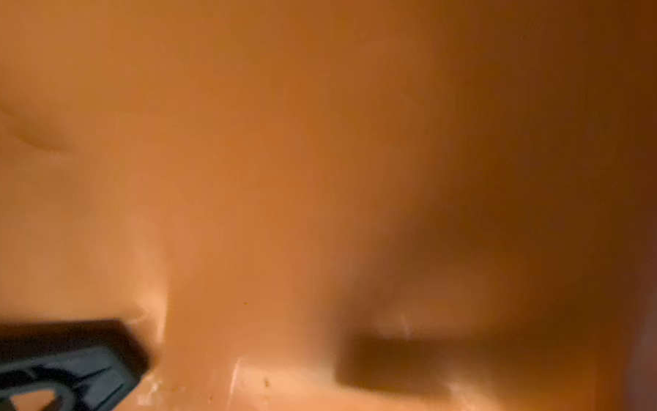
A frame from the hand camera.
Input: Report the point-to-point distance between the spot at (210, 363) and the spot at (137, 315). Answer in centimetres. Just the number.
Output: 2.0
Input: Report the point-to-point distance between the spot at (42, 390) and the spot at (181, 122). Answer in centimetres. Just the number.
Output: 7.0
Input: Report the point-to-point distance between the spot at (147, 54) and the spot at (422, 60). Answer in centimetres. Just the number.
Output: 5.6
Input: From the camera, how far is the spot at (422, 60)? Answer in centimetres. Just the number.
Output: 8.8
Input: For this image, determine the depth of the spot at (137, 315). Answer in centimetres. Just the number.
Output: 12.9
